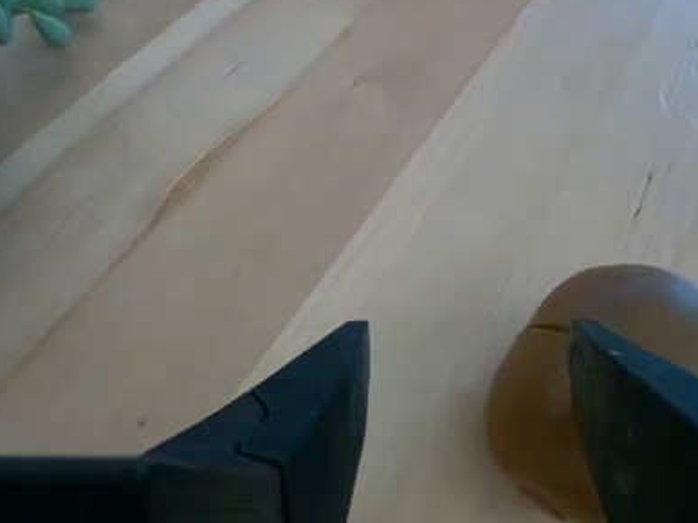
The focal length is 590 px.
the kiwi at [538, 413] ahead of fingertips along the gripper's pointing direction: 0.010 meters
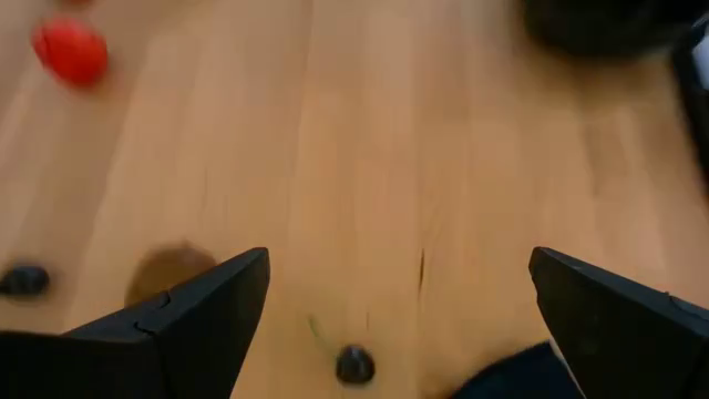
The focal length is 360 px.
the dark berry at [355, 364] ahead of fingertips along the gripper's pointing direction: 0.081 meters
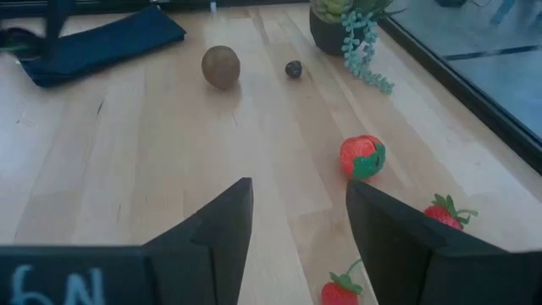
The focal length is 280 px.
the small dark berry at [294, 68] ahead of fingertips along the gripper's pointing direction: 0.314 meters
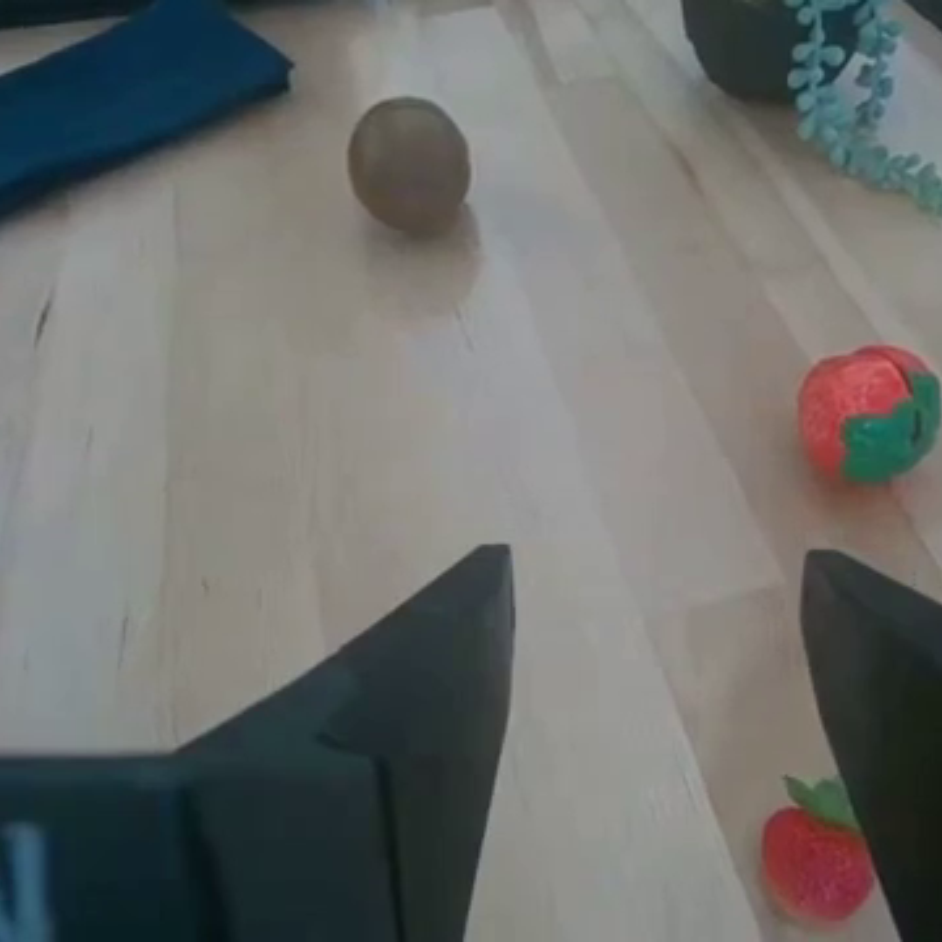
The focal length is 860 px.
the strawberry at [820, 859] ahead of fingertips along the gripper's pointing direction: 0.058 meters
